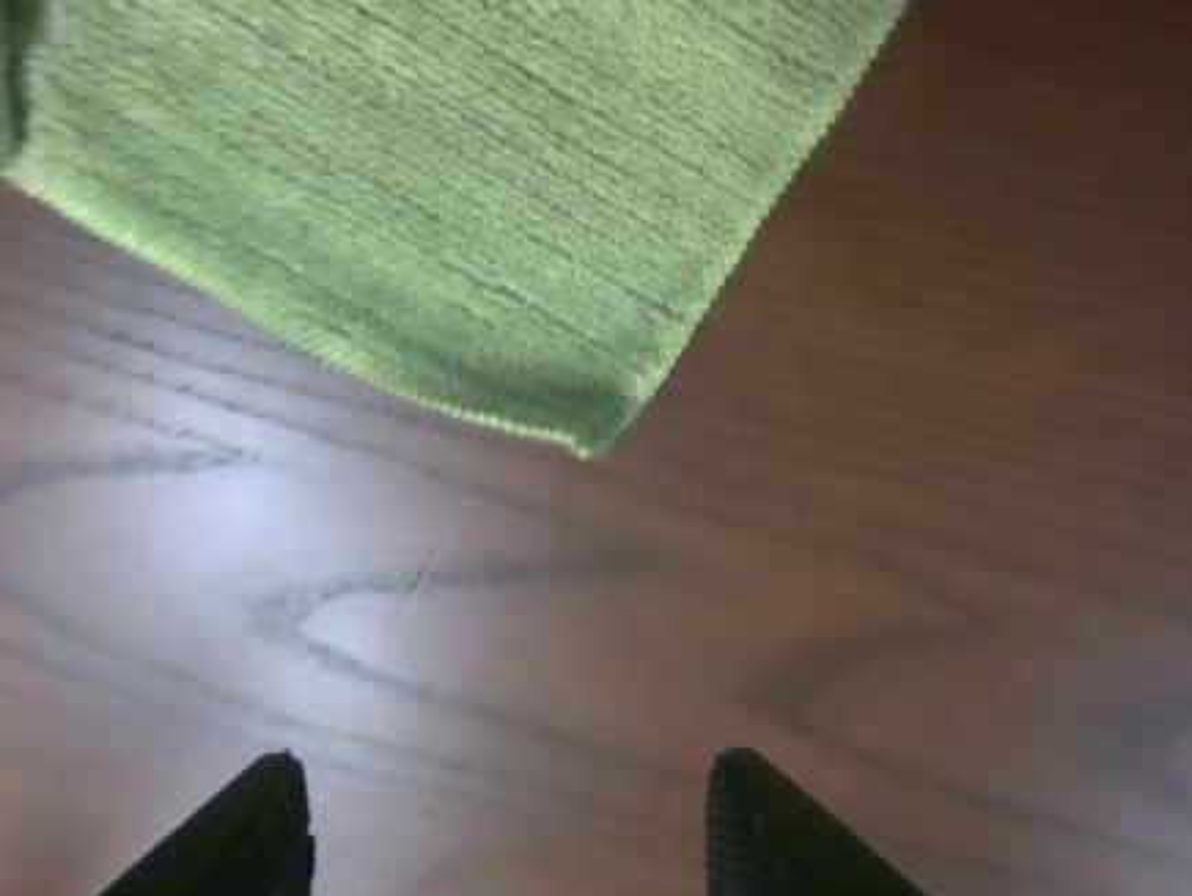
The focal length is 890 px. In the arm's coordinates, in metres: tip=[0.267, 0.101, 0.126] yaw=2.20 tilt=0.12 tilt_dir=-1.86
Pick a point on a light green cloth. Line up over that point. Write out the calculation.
Light green cloth: pixel (460, 182)
Spot straight below the gripper: (540, 449)
Gap right in the image ≈ -0.019 m
Gap up in the image ≈ 0.064 m
Image right, in the arm's axes = (cos(yaw), sin(yaw)) = (cos(2.20), sin(2.20)) = (-0.589, 0.808)
Image up, in the arm's axes = (-sin(yaw), cos(yaw)) = (-0.808, -0.589)
Move = gap right · image right + gap up · image up = -0.019 · (-0.589, 0.808) + 0.064 · (-0.808, -0.589) = (-0.041, -0.053) m
Target = tip + move = (0.267, 0.101) + (-0.041, -0.053) = (0.226, 0.048) m
Length of the move = √((-0.041)² + (-0.053)²) = 0.067 m
Lined up before the move (within 0.02 m)? 0.067 ≥ 0.02, so no
